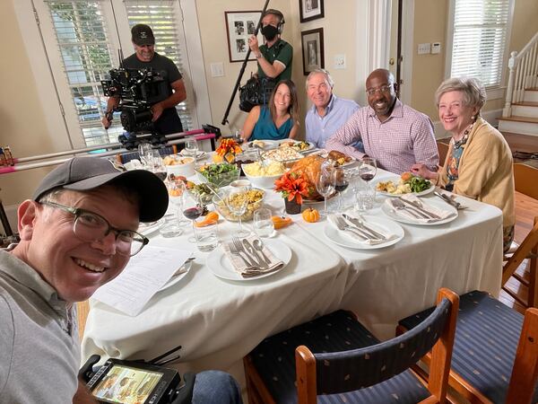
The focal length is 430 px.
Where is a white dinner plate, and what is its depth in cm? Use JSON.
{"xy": [231, 274], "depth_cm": 115.5}
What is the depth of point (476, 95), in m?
1.707
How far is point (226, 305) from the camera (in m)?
1.074
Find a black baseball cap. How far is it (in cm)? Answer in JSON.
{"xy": [108, 175], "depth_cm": 82.5}
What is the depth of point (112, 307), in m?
1.077
